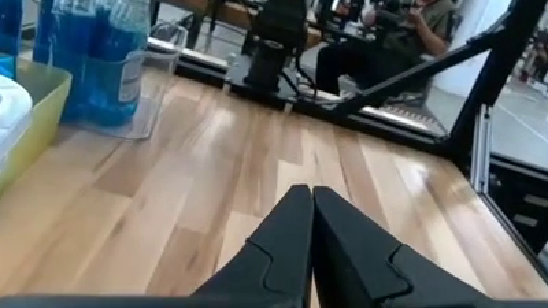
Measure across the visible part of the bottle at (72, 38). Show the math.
True span ≈ 3.6 cm
Edge pixels: (52, 37), (90, 39)
Apparent span = √((90 - 52)² + (39 - 37)²) = 38 px
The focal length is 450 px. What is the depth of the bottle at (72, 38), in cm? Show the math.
Depth = focal length × true span / apparent span = 450 × 3.6 / 38 = 42.6 cm
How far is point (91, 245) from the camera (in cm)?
30.2
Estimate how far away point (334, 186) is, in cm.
48.5
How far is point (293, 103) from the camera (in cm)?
66.5
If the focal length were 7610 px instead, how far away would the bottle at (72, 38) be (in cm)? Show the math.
Depth = focal length × true span / apparent span = 7610 × 3.6 / 38 = 720.9 cm
